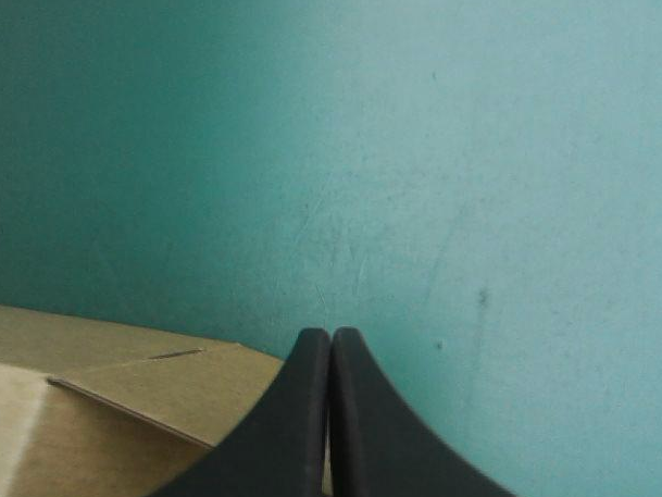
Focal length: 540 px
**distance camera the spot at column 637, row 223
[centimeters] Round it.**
31 cm.

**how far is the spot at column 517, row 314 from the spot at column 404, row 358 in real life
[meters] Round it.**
0.07 m.

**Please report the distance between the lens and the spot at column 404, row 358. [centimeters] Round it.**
31 cm.

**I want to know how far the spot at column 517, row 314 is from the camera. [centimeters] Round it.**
31 cm.

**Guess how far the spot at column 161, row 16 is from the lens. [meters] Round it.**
0.36 m.

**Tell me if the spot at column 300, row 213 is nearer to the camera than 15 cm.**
No.

